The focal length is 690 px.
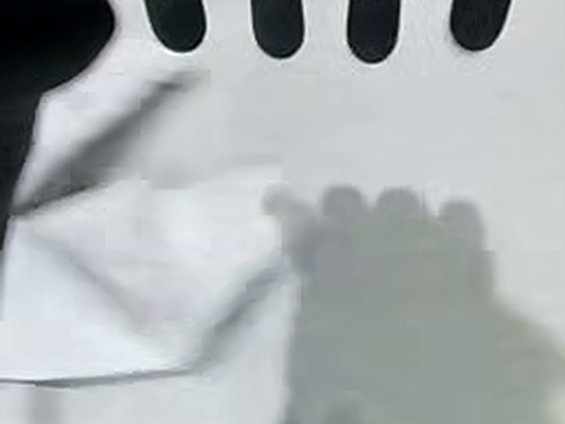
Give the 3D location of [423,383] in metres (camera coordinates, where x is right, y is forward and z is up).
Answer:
(0.061, 0.301, -0.074)

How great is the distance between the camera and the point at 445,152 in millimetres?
301

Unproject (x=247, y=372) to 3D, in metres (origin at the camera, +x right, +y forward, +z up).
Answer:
(-0.016, 0.323, -0.073)

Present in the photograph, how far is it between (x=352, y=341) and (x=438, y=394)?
0.043 m

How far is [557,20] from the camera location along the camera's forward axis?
0.286 m

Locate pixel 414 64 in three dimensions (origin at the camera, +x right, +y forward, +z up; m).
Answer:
(0.060, 0.308, 0.067)

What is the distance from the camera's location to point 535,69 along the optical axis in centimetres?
28.9

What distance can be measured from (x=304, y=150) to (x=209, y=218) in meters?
0.055

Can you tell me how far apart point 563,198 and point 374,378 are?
112 millimetres

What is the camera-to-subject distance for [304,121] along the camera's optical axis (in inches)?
12.57

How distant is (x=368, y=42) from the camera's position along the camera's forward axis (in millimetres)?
170

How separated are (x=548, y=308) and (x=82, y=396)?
220 mm

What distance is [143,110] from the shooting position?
33.7 cm

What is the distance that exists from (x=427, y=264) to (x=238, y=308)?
8.9 cm

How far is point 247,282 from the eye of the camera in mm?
323

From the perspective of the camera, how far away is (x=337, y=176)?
31.4 cm

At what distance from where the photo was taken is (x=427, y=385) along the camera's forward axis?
300mm
